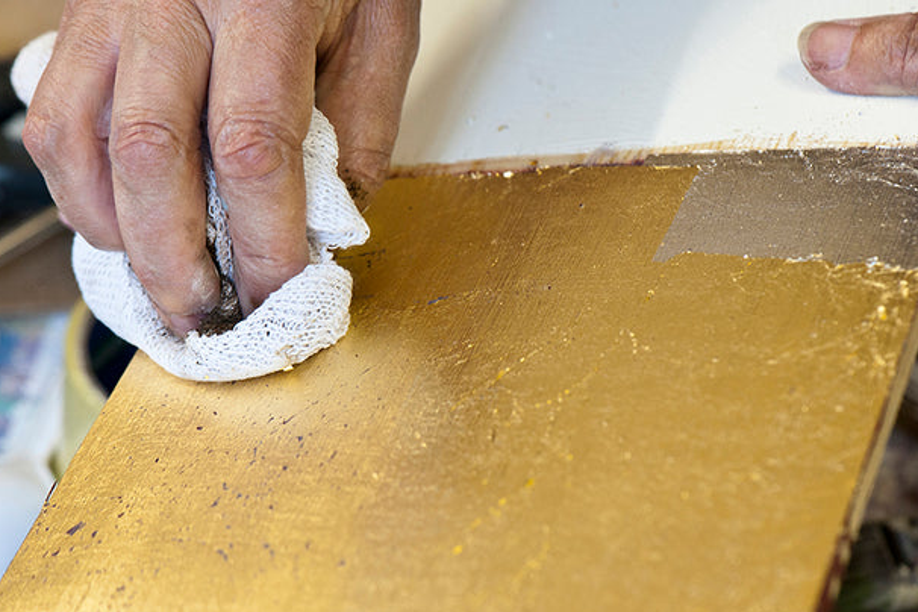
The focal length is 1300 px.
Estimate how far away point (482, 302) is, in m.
0.31
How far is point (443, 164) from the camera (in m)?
0.36
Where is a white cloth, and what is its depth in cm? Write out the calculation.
Position in the image: (264, 327)
Endpoints: (12, 85), (346, 315)
Span in the image = √((346 - 12)² + (315 - 85)²) = 406 px
True span ≈ 9.5 cm
Depth = focal length · true span / span in the image = 1300 · 9.5 / 406 = 30.4 cm
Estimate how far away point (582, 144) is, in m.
0.34
